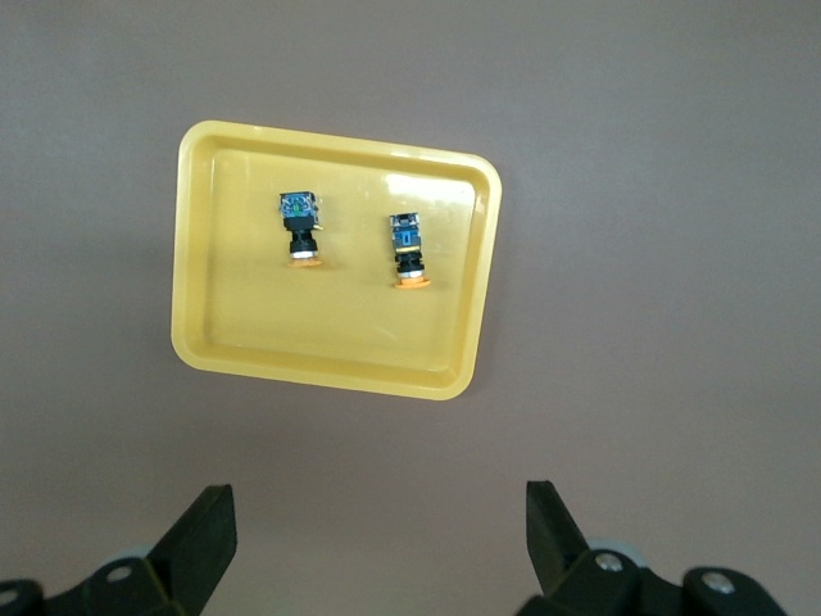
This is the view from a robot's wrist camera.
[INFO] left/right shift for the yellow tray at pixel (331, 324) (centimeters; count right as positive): -8
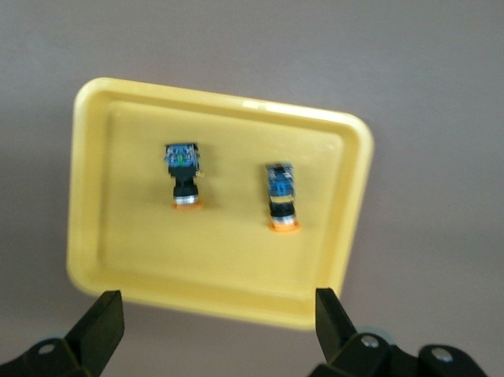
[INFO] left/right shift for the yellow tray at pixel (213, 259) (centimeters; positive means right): -2
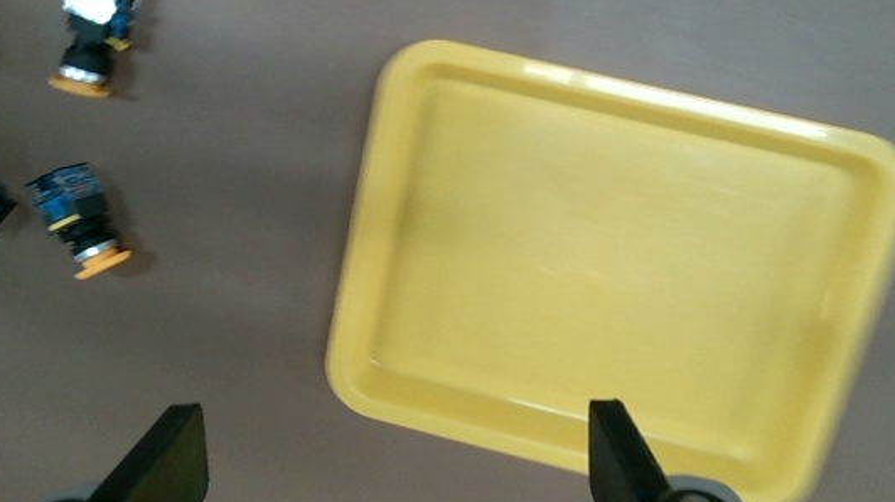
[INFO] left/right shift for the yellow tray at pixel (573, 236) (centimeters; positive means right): 10
